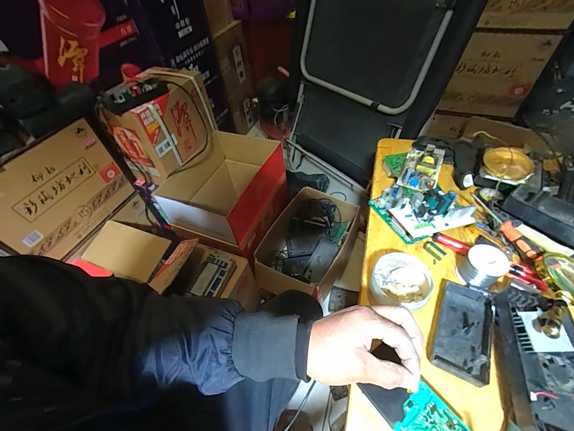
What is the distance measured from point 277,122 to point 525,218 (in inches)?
45.59

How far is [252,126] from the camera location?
5.629ft

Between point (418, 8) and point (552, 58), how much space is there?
1.748 feet

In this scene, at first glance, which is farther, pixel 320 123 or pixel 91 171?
pixel 320 123

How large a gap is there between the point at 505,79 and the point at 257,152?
96.5cm

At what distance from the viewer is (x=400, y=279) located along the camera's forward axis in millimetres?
426

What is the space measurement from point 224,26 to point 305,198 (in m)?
0.951

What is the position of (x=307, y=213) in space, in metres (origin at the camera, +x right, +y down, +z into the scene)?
(0.080, -0.009, 1.052)

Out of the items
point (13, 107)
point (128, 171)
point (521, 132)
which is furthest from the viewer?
point (521, 132)

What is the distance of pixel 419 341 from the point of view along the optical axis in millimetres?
299

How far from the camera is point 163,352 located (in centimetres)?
29.9

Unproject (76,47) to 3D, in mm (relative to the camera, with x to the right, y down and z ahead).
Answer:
(-572, -456, 732)

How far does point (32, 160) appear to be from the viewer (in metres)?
0.671

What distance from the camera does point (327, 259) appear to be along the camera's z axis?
969 millimetres

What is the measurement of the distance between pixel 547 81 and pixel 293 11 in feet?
3.364

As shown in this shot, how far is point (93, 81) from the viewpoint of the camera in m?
0.750

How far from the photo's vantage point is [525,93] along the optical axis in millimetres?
1010

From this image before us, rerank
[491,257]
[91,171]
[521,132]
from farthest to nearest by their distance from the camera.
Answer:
[521,132] → [91,171] → [491,257]

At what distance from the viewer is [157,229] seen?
1079mm

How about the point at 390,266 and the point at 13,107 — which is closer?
the point at 390,266

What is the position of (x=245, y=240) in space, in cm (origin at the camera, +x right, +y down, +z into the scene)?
(-13.2, 8.1, 86.1)

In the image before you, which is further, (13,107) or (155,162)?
(155,162)

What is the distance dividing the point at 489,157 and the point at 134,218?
1095mm
